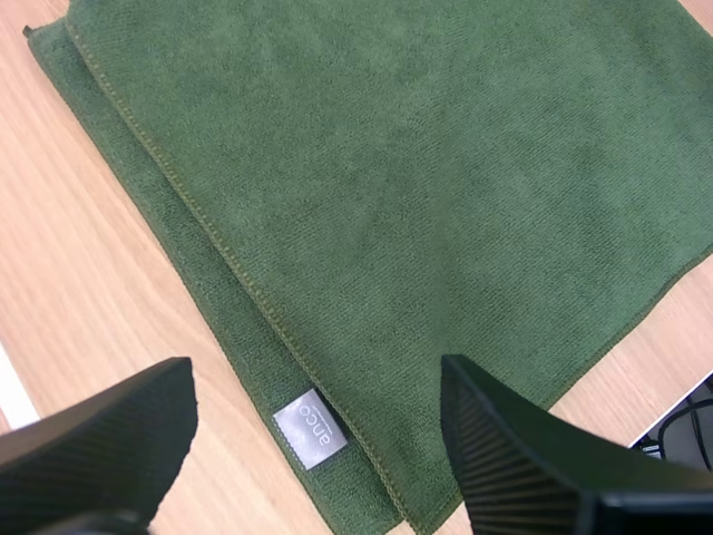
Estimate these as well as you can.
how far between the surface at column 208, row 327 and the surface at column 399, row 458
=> Looks like 4.6 inches.
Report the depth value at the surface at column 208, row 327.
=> That's 8.9 inches.
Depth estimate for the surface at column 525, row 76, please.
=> That's 11.3 inches.
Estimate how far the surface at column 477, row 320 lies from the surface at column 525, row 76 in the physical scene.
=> My estimate is 6.7 inches.
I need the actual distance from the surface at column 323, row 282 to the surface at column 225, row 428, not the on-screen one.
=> Roughly 3.5 inches.
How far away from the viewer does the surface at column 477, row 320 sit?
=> The surface at column 477, row 320 sits about 9.4 inches away.
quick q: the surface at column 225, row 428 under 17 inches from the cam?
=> Yes
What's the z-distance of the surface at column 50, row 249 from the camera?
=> Depth: 8.9 inches.
